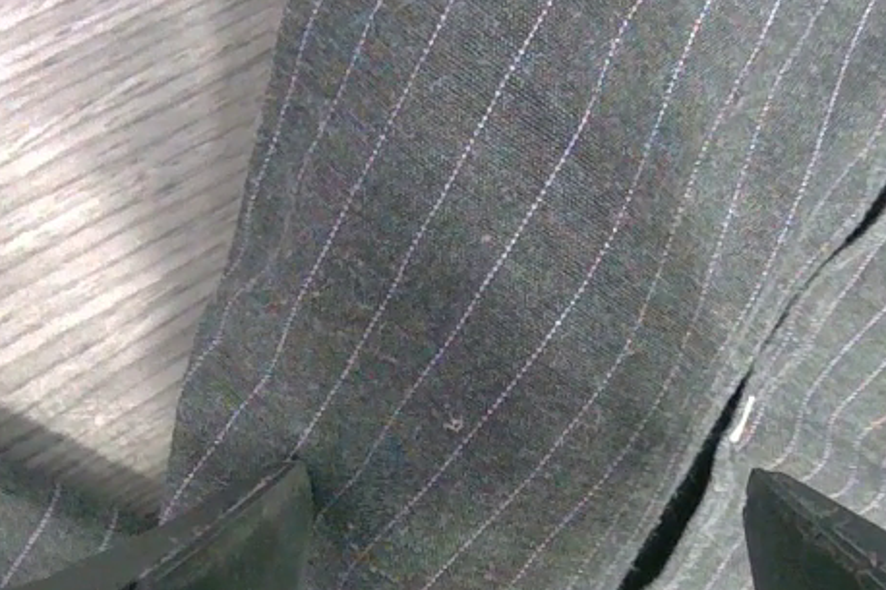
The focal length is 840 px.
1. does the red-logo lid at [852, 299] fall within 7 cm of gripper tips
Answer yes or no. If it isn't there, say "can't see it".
can't see it
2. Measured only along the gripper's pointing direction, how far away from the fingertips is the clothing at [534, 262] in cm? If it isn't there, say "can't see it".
About 1.5 cm
